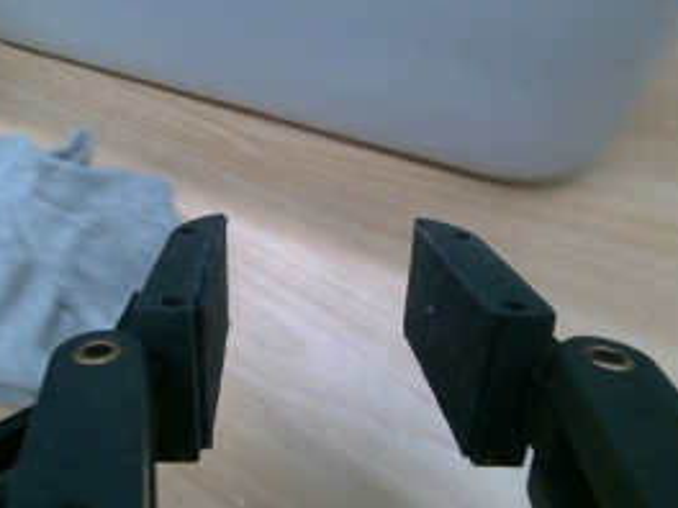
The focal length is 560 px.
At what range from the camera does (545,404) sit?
73 millimetres

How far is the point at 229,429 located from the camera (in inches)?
5.47

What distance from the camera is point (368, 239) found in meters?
0.176

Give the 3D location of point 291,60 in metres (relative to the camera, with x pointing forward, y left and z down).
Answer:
(0.181, 0.016, -0.064)

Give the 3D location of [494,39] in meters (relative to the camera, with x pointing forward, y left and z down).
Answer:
(0.147, -0.039, -0.055)

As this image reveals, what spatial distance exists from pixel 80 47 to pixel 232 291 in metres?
0.143

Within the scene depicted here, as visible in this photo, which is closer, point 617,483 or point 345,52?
point 617,483

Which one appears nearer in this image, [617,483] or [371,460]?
[617,483]

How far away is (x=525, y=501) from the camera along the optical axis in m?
0.129

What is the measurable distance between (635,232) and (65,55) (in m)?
0.235

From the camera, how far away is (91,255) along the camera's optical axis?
155 millimetres

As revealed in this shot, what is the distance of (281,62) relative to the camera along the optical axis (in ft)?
0.605

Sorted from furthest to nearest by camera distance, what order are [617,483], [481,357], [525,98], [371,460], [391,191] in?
[391,191] → [525,98] → [371,460] → [481,357] → [617,483]

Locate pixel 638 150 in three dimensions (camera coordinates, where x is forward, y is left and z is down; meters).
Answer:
(0.199, -0.100, -0.035)

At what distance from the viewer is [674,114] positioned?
21.0 centimetres

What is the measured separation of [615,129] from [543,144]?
0.023 metres

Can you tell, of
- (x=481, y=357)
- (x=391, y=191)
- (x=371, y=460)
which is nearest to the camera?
(x=481, y=357)

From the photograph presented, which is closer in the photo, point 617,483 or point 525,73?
point 617,483

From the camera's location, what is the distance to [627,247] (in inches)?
6.80

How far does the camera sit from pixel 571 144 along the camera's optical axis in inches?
6.69

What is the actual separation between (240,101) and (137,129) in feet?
0.141

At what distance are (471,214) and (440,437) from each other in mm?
73

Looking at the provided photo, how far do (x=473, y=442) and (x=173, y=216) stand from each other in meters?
0.127
